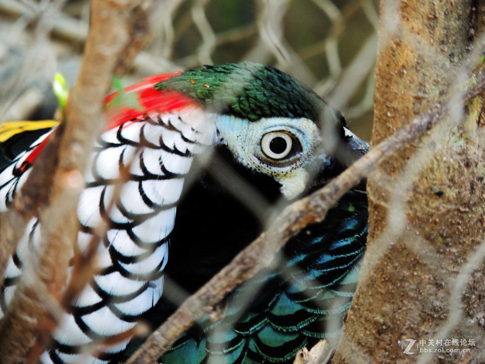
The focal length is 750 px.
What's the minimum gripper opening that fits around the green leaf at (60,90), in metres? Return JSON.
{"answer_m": 0.004}
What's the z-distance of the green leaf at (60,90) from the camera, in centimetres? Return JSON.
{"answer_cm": 21.4}
